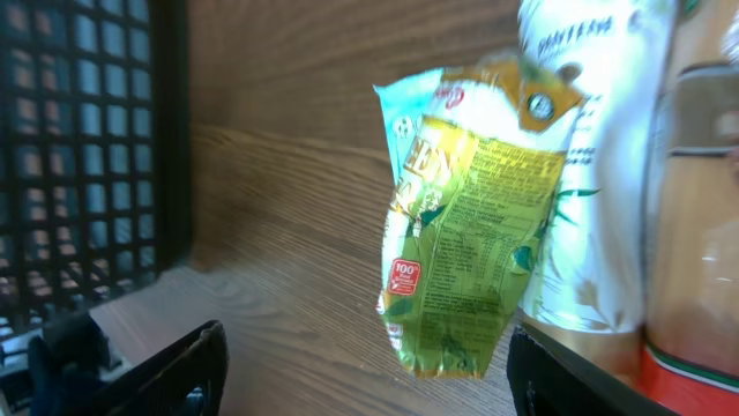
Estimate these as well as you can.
**If a scanner read this picture from top to bottom, which of the mint wipes pack or the packet at (483, 165) would get scanned first?**
the mint wipes pack

**Considering only the mint wipes pack and the packet at (483, 165), is the mint wipes pack in the foreground or the background?**
the background

